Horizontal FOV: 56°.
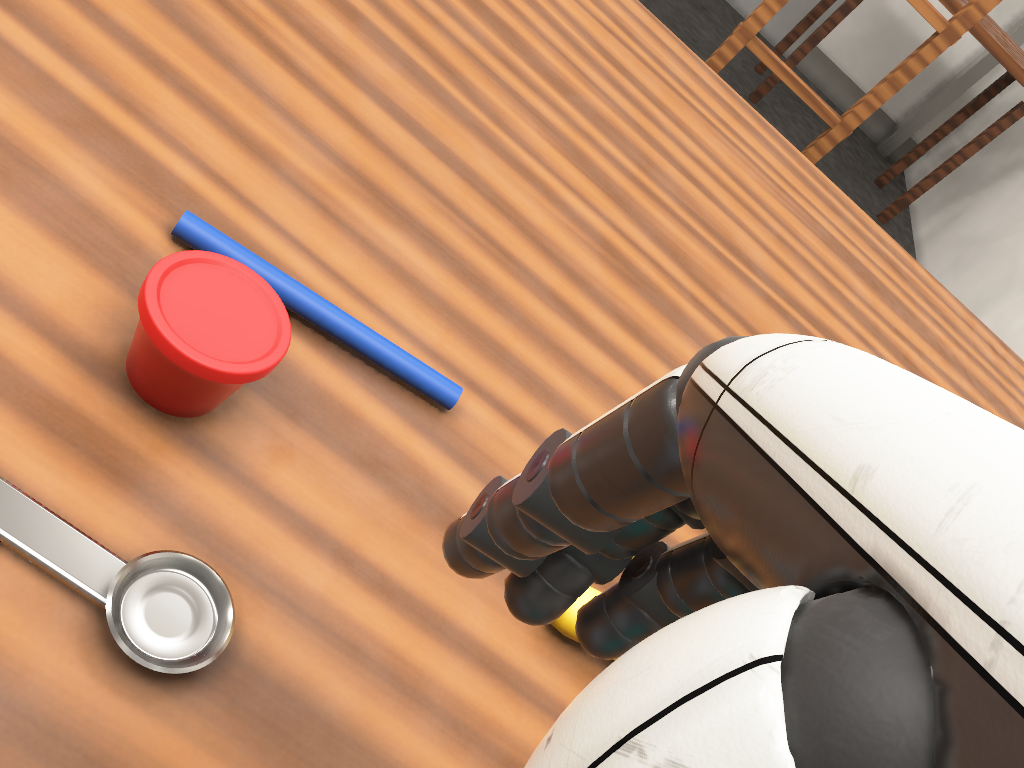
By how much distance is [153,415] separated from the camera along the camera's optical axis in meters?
0.442

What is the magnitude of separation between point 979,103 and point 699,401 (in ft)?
14.650

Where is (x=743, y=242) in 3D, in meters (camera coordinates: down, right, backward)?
(-0.144, 0.236, -0.976)

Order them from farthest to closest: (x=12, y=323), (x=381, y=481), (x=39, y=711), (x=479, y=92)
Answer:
(x=479, y=92) → (x=381, y=481) → (x=12, y=323) → (x=39, y=711)

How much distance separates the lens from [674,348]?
2.525 feet

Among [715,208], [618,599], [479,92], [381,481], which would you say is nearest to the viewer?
[618,599]

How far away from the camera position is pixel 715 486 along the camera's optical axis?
0.468 ft

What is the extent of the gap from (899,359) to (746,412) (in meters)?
0.999

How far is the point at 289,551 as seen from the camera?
17.53 inches

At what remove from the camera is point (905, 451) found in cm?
11.2

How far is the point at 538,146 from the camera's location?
32.34 inches

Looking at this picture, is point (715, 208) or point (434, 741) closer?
point (434, 741)

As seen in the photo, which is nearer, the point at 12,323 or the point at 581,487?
the point at 581,487

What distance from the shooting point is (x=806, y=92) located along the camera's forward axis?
302.0 centimetres

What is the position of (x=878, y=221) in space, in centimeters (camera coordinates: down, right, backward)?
(-68.5, 154.5, -403.6)

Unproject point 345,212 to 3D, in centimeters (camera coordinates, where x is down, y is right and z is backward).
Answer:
(-10.9, -10.6, -61.1)

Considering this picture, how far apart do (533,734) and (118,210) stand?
1.117 feet

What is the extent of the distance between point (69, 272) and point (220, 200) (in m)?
0.113

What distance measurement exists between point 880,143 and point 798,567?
5013 millimetres

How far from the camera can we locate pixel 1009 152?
13.147 feet

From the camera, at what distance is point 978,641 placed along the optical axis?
0.088 meters

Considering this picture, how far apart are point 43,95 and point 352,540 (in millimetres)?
290

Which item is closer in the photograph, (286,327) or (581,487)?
(581,487)
